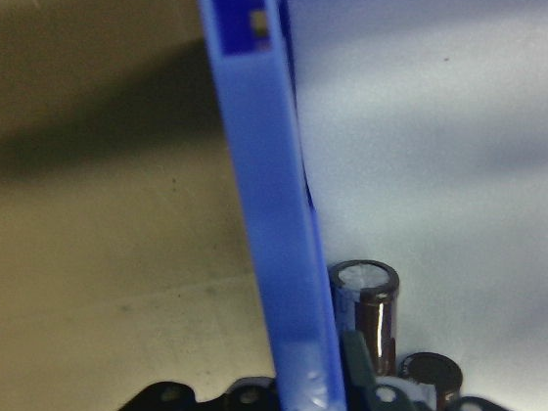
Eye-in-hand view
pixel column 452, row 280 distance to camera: 0.207m
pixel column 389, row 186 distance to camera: 0.188m
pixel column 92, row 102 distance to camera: 0.175m
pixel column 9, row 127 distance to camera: 0.178m
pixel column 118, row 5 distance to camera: 0.161m
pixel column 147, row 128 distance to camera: 0.179m
